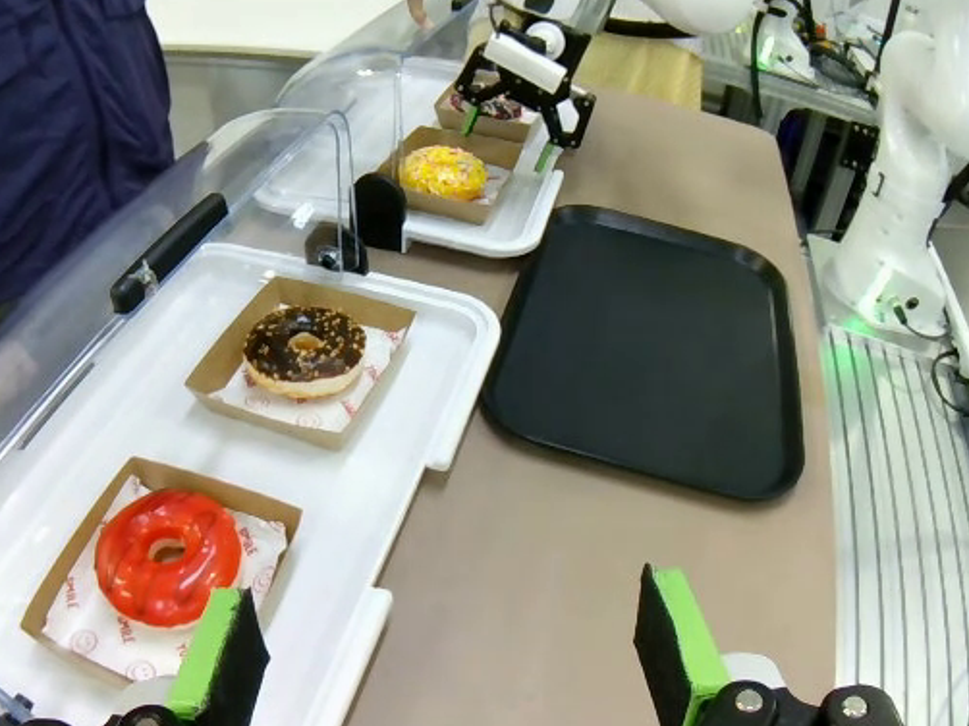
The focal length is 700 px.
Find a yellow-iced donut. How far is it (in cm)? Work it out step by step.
Position in the image: (444, 170)
Opposite edges: (401, 163), (484, 179)
Span in the image = √((484 - 401)² + (179 - 163)²) = 85 px
Real span ≈ 9.1 cm
Distance = focal length × real span / span in the image = 700 × 9.1 / 85 = 74.9 cm
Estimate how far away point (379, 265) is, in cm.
65.7
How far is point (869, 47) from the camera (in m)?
1.70
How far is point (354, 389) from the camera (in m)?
0.53
